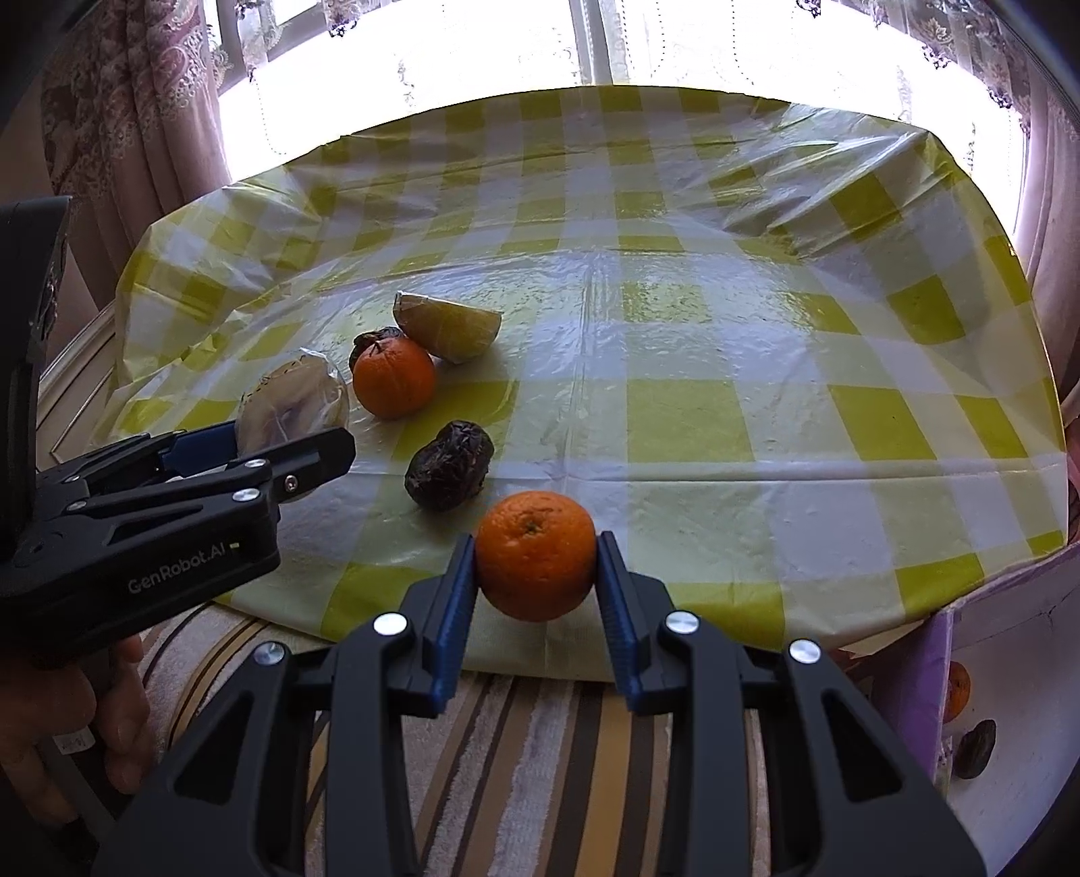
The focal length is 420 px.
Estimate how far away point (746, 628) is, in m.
0.116
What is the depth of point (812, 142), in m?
0.291
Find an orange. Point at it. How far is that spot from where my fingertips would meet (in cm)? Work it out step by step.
Where the fingertips would meet: at (542, 558), depth ≈ 12.9 cm
Orange: at (537, 554), depth ≈ 10.4 cm
Ahead = object depth - fingertip depth = 10.4 - 12.9 = -2.5 cm
Right of the fingertips ≈ -0.1 cm
Down from the fingertips ≈ -0.8 cm
Straight-line distance = sqrt(ahead^2 + right^2 + down^2) = sqrt((-2.5)^2 + (-0.1)^2 + (-0.8)^2) = 2.6 cm
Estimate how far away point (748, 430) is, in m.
0.174
